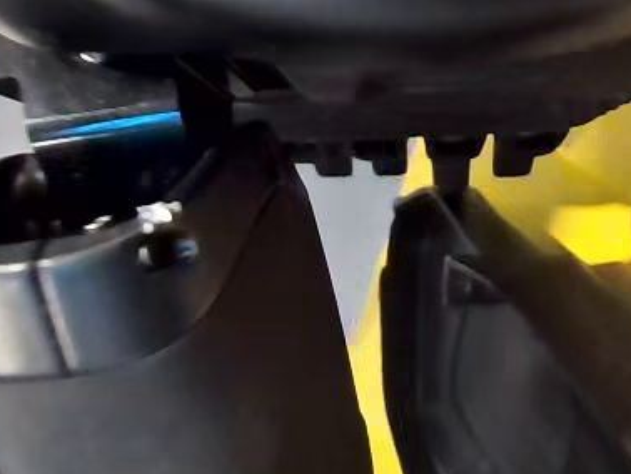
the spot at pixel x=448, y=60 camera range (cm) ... 5
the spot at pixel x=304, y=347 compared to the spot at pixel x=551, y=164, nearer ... spot at pixel x=304, y=347
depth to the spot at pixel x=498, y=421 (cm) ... 12
